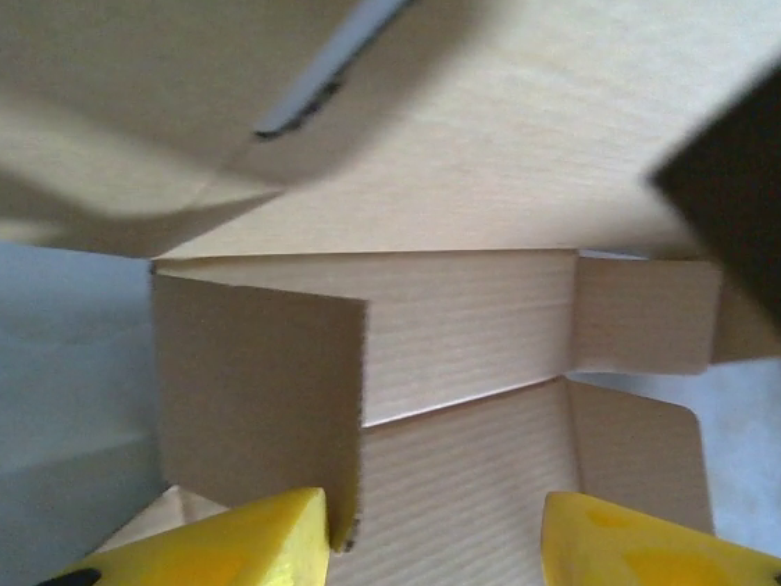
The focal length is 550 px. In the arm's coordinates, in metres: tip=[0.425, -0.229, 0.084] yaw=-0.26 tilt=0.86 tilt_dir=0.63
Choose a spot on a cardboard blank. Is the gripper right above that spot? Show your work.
Cardboard blank: at (260, 363)
Spot straight below the gripper: (296, 480)
Error right in the picture ≈ -0.027 m
Error up in the picture ≈ 0.026 m
Picture right, in the arm's axes = (cos(yaw), sin(yaw)) = (cos(-0.26), sin(-0.26)) = (0.966, -0.257)
Picture up, in the arm's axes = (-sin(yaw), cos(yaw)) = (0.257, 0.966)
Move = error right × picture right + error up × picture up = -0.027 × (0.966, -0.257) + 0.026 × (0.257, 0.966) = (-0.019, 0.032) m
Target = tip + move = (0.425, -0.229) + (-0.019, 0.032) = (0.406, -0.197) m
Distance to move = √((-0.019)² + 0.032²) = 0.037 m
Lined up (within 0.02 m)? 0.037 ≥ 0.02, so no
